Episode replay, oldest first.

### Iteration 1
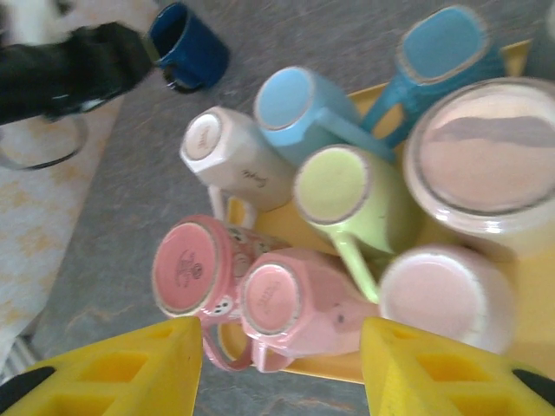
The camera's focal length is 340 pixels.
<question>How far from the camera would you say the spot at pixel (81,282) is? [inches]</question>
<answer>Approx. 22.0 inches.</answer>
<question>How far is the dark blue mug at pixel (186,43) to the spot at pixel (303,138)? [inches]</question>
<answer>Approx. 10.3 inches.</answer>

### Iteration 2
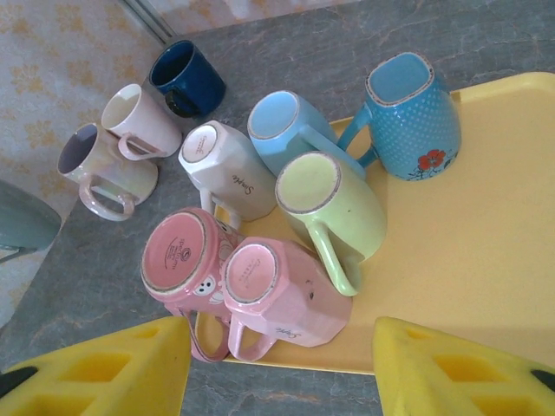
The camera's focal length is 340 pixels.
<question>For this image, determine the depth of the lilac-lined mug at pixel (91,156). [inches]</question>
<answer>Approx. 17.7 inches.</answer>
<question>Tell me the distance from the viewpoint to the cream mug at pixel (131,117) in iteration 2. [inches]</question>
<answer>Approx. 18.4 inches.</answer>

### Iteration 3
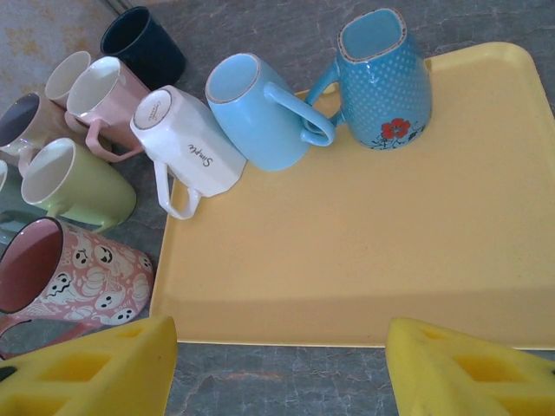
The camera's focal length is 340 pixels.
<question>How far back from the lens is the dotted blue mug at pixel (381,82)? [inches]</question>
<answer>Approx. 10.3 inches.</answer>

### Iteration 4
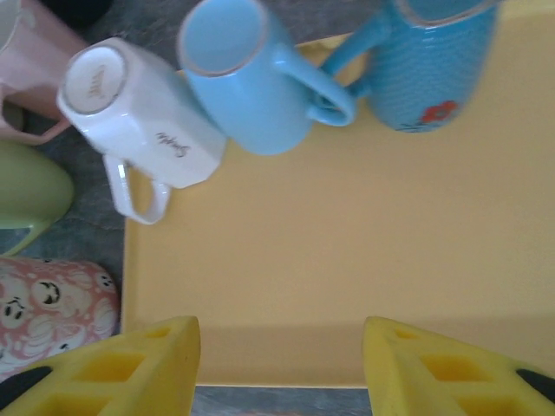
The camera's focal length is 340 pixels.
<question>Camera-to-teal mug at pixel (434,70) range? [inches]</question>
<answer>Approx. 7.5 inches.</answer>
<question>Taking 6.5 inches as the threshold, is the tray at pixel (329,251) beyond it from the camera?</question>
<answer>Yes.</answer>
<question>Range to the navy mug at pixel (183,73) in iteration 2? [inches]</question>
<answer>Approx. 19.0 inches.</answer>

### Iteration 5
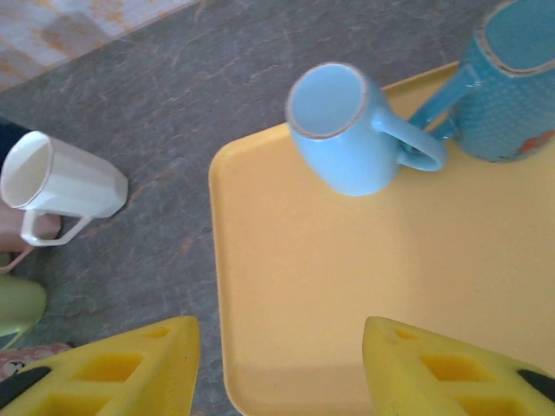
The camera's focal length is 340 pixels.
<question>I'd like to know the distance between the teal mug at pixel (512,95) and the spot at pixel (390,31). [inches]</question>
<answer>Approx. 7.2 inches.</answer>
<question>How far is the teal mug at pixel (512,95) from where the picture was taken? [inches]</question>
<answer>Approx. 7.5 inches.</answer>
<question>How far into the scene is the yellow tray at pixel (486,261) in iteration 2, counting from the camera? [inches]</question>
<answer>Approx. 11.0 inches.</answer>
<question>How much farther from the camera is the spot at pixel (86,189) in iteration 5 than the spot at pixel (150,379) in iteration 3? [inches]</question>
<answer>11.7 inches.</answer>

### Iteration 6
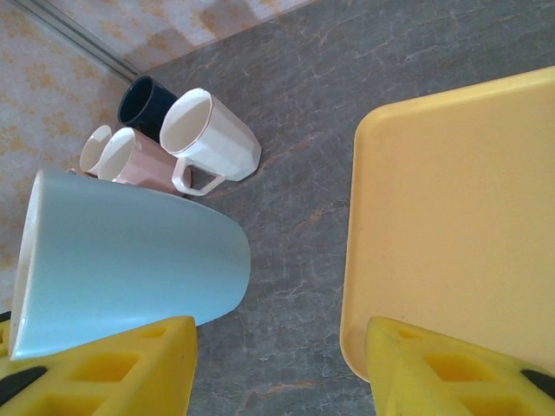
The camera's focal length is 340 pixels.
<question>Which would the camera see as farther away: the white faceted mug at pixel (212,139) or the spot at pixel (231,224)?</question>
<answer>The white faceted mug at pixel (212,139).</answer>
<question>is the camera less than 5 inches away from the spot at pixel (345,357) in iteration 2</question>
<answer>No.</answer>
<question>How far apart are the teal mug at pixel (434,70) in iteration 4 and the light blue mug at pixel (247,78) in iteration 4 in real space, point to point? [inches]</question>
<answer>Approx. 4.2 inches.</answer>
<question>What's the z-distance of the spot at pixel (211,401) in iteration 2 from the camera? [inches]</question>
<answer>Approx. 13.7 inches.</answer>
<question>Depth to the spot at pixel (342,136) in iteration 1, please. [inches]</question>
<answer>Approx. 10.5 inches.</answer>
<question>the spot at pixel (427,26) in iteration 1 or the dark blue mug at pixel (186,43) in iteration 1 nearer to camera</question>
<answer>The spot at pixel (427,26) in iteration 1.</answer>
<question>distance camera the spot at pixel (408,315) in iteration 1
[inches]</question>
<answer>Approx. 7.1 inches.</answer>
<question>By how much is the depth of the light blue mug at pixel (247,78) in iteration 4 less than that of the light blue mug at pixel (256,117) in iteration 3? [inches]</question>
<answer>4.3 inches.</answer>
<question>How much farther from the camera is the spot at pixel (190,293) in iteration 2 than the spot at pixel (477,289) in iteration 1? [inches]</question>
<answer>4.2 inches.</answer>
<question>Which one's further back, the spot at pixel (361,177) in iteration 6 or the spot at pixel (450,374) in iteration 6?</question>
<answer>The spot at pixel (361,177) in iteration 6.</answer>
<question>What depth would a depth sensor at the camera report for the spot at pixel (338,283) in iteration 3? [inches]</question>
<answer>Approx. 11.6 inches.</answer>
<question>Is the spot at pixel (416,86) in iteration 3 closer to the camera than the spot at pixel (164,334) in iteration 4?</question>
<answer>No.</answer>
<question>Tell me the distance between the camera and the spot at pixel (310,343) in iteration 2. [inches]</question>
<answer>Approx. 11.8 inches.</answer>
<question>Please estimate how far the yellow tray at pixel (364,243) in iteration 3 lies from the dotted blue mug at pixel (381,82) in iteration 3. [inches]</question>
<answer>Approx. 5.3 inches.</answer>
